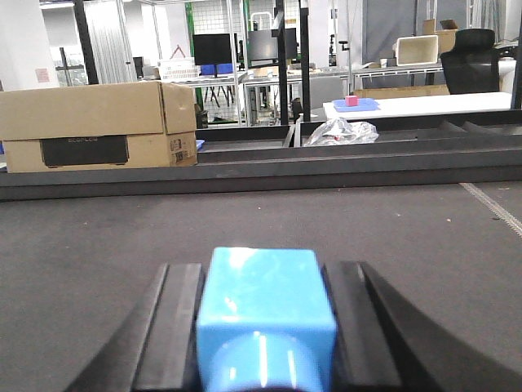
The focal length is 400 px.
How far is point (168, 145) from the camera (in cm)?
104.2
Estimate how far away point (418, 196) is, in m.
0.902
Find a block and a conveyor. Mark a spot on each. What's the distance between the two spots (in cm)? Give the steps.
Block: at (265, 303), depth: about 8.7 cm
Conveyor: at (424, 229), depth: about 75.5 cm
Difference across the image: about 31.0 cm
Depth difference = 75.5 - 8.7 = 66.8 cm
Straight-line distance = sqrt(difference across the image^2 + depth difference^2) = sqrt(31.0^2 + 66.8^2) = 73.6 cm
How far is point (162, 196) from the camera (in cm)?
103.7
